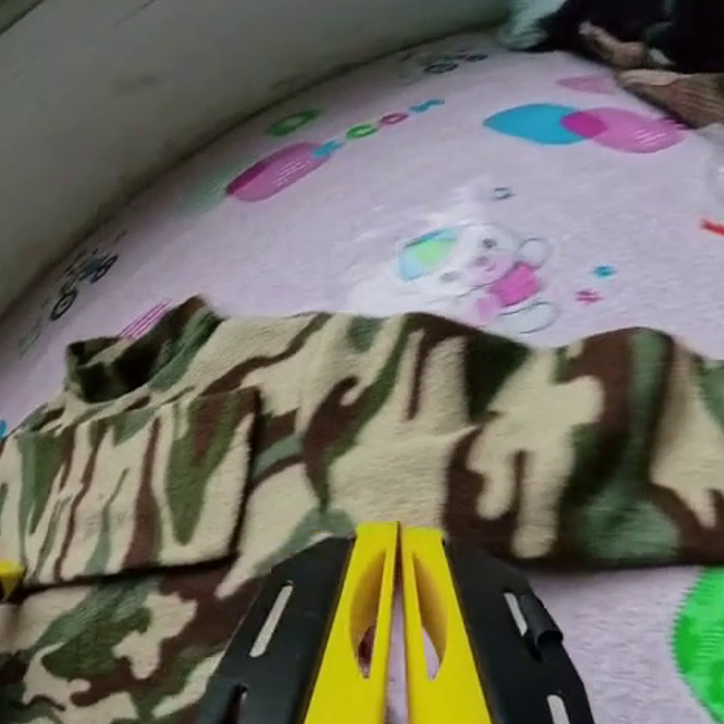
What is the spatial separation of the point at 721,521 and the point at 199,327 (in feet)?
1.56

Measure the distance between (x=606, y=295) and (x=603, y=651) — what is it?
11.55 inches

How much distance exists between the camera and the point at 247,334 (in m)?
0.42

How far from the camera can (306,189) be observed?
23.91 inches

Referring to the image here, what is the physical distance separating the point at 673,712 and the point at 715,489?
0.15 m

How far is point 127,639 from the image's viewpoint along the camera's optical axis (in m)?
0.27

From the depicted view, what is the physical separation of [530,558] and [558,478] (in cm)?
5.0

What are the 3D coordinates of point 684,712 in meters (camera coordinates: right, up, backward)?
(0.193, -0.186, -0.148)

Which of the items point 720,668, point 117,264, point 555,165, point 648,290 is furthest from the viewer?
point 117,264

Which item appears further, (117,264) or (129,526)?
(117,264)

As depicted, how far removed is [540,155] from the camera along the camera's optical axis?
0.53 metres

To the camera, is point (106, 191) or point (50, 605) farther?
point (106, 191)

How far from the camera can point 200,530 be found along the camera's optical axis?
30.2 centimetres

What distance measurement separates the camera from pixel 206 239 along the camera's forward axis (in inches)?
24.03

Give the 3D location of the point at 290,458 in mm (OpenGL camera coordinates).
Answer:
(-52, -67, -308)

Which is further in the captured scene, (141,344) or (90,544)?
(141,344)

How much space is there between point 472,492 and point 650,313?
0.787ft

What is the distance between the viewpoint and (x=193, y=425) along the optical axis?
370mm

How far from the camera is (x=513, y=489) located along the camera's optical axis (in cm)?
23.3

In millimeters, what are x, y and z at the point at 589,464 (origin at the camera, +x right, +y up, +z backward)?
(136, -53, -233)

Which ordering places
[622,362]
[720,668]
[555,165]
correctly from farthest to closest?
[555,165], [622,362], [720,668]

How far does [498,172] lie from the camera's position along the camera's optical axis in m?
0.52

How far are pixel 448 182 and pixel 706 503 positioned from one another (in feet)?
1.46
